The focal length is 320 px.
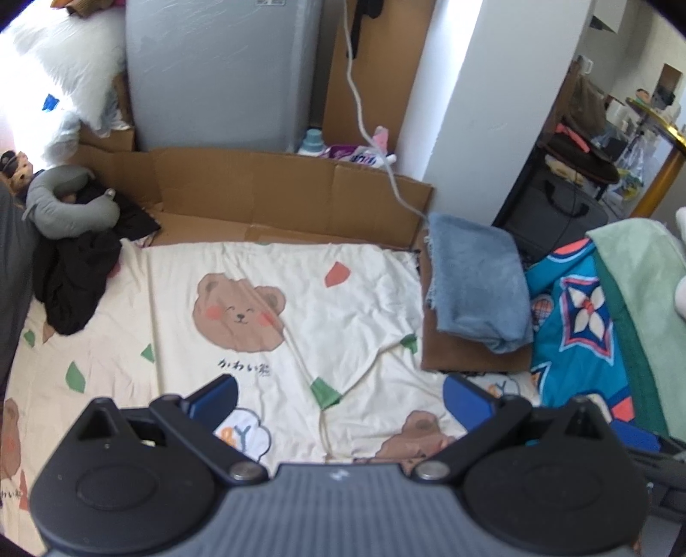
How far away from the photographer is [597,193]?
2.563 ft

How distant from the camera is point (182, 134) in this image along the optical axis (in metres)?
0.650

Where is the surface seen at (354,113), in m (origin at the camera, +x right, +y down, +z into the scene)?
(0.043, -0.574, 0.837)

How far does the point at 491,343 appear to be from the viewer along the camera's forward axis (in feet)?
1.817

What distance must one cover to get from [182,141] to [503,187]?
82.2 cm

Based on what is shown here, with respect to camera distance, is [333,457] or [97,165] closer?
[333,457]

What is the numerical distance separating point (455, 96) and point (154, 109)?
71.1 cm

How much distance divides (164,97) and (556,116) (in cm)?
98.3

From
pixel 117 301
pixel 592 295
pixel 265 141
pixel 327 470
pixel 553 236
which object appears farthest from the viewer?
pixel 553 236

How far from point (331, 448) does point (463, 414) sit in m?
0.446

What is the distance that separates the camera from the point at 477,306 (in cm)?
57.3

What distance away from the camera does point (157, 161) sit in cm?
68.4

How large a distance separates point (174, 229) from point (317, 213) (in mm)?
405

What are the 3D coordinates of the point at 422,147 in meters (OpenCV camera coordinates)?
(0.198, -0.372, 0.678)

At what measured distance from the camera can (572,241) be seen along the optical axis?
2.760ft

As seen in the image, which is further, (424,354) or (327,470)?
(424,354)

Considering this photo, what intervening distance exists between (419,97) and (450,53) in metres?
0.216

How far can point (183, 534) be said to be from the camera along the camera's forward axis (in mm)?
38

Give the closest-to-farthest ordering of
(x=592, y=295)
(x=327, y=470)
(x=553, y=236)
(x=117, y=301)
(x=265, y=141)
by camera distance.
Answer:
(x=327, y=470)
(x=592, y=295)
(x=117, y=301)
(x=265, y=141)
(x=553, y=236)

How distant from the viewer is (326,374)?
0.594 m

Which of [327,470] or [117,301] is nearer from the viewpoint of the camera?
[327,470]

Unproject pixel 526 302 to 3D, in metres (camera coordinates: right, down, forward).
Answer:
(0.402, 0.000, 0.600)

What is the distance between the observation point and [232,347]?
59.4cm
